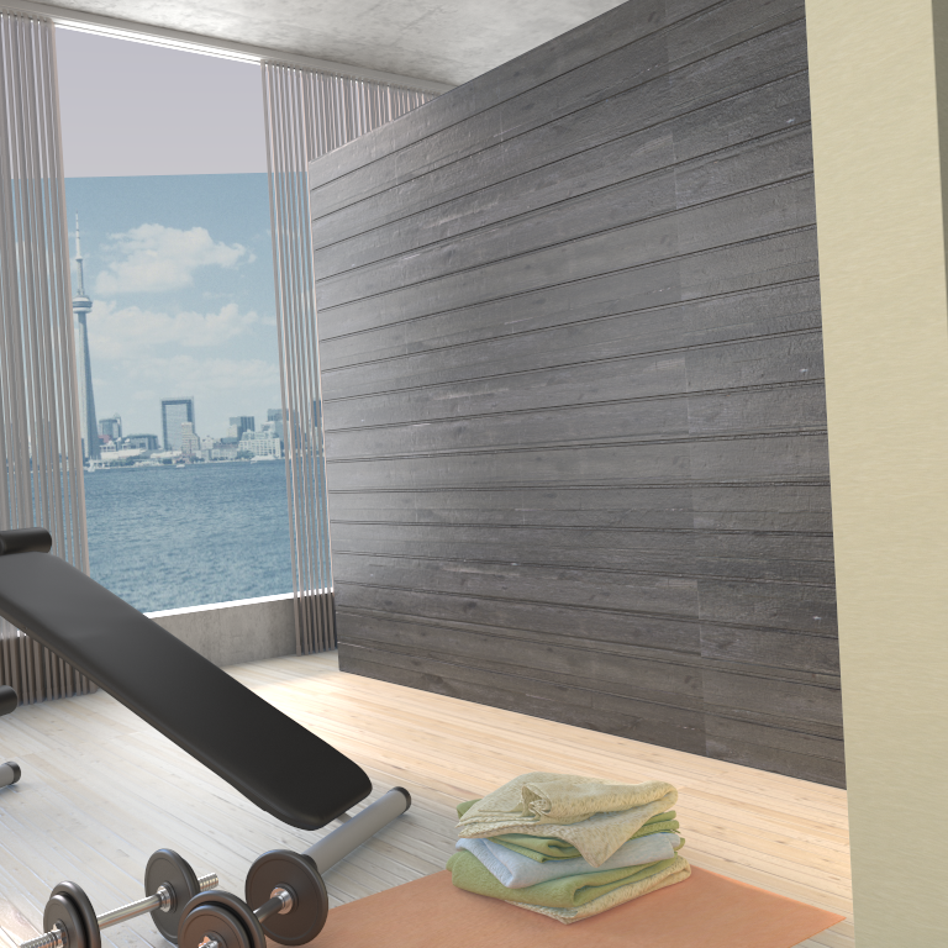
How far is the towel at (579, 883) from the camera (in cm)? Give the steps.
Opposite edges: (449, 858), (674, 865)
True span ≈ 45.8 cm
Span in the image = √((674 - 449)² + (865 - 858)²) = 225 px
Focal length ≈ 1090 px
Distance = focal length · true span / span in the image = 1090 · 45.8 / 225 = 221.9 cm
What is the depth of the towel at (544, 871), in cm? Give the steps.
Opposite edges: (457, 849), (681, 845)
True span ≈ 46.0 cm
Span in the image = √((681 - 457)² + (849 - 845)²) = 224 px
Distance = focal length · true span / span in the image = 1090 · 46.0 / 224 = 223.8 cm
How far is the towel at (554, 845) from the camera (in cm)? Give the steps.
Opposite edges: (457, 812), (678, 822)
True span ≈ 45.9 cm
Span in the image = √((678 - 457)² + (822 - 812)²) = 221 px
Distance = focal length · true span / span in the image = 1090 · 45.9 / 221 = 226.4 cm
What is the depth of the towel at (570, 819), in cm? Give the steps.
Opposite edges: (458, 834), (676, 797)
True span ≈ 45.4 cm
Span in the image = √((676 - 458)² + (834 - 797)²) = 221 px
Distance = focal length · true span / span in the image = 1090 · 45.4 / 221 = 223.9 cm
